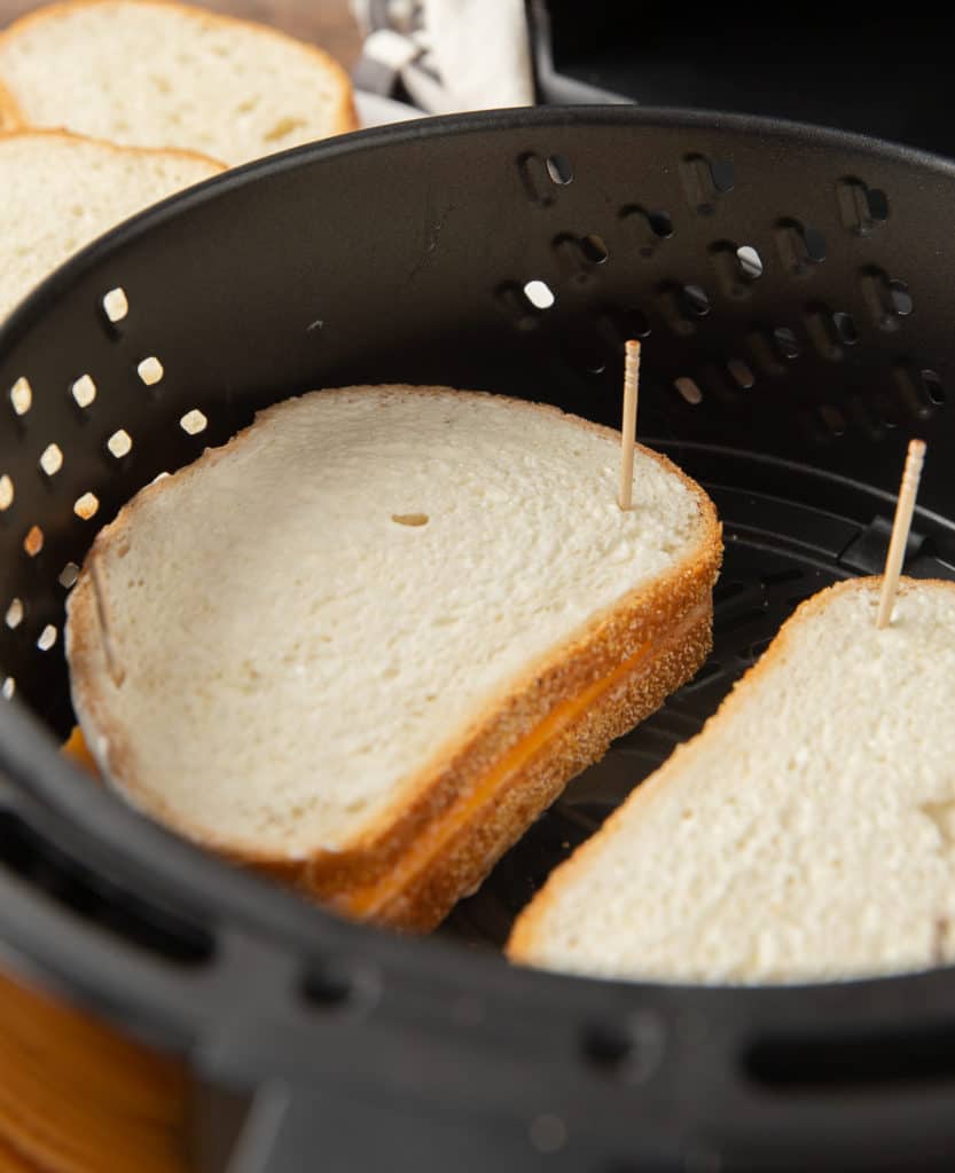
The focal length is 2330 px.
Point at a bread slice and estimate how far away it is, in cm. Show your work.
Pixel: (386, 636)
Endpoints: (86, 725), (715, 533)
Apparent size = √((715 − 86)² + (725 − 533)²) = 658 px
Real size ≈ 12.7 cm
Depth = focal length × real size ÷ apparent size = 2330 × 12.7 ÷ 658 = 45.0 cm
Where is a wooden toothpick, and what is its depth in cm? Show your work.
Pixel: (901, 529)
Endpoints: (879, 626), (917, 440)
Apparent size = √((917 − 879)² + (626 − 440)²) = 190 px
Real size ≈ 3.5 cm
Depth = focal length × real size ÷ apparent size = 2330 × 3.5 ÷ 190 = 42.9 cm
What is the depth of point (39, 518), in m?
0.450
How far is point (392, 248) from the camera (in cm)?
49.8
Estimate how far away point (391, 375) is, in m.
0.519
